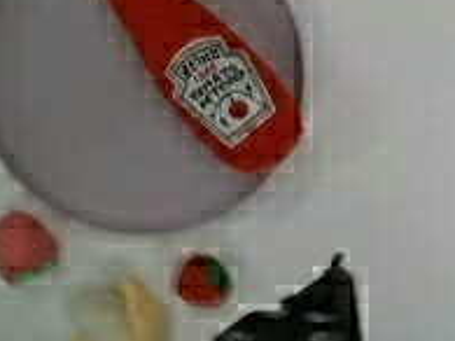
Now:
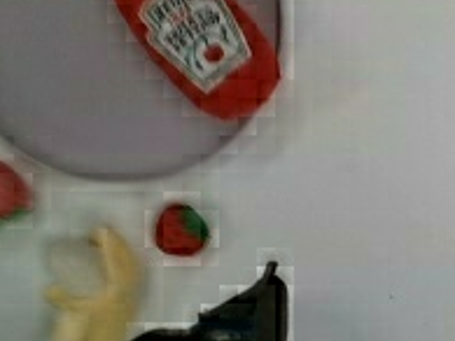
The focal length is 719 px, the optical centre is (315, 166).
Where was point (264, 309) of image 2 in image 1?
on the gripper
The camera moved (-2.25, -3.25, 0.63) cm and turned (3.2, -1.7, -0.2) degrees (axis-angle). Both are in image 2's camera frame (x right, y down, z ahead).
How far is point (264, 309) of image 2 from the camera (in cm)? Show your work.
In image 1: it moves with the camera, so can't triangulate
Depth ≈ 13.6 cm
